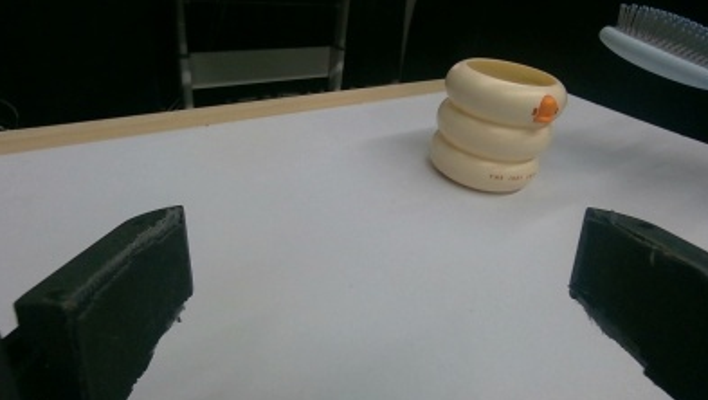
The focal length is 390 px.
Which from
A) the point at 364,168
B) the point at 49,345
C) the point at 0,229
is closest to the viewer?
the point at 49,345

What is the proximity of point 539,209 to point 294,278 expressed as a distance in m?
0.231

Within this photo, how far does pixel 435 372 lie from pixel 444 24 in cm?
160.4

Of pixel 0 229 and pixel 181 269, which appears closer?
pixel 181 269

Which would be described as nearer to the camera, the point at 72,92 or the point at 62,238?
the point at 62,238

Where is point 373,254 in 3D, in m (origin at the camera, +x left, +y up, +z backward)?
(-0.014, -0.038, -0.271)

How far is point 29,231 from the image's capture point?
9.51 inches

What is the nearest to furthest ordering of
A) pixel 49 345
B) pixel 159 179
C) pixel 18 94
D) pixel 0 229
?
pixel 49 345, pixel 0 229, pixel 159 179, pixel 18 94

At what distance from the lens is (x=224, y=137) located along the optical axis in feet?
1.251

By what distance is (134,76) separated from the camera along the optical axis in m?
1.290

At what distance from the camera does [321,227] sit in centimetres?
28.6

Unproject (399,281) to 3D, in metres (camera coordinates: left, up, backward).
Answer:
(-0.029, -0.053, -0.252)

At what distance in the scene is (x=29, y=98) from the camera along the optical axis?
1.260 m

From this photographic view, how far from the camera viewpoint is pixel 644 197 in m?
0.400

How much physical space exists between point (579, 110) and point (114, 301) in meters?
0.691

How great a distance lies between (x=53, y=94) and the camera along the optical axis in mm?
1271

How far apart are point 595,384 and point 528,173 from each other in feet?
0.613

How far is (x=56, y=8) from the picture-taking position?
1132 millimetres

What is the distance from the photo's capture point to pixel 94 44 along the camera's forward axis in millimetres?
1208

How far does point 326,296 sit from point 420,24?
1611 mm

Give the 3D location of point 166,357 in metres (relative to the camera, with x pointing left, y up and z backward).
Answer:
(0.090, -0.076, -0.187)

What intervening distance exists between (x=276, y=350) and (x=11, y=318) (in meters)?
0.133

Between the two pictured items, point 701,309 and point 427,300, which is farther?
point 427,300
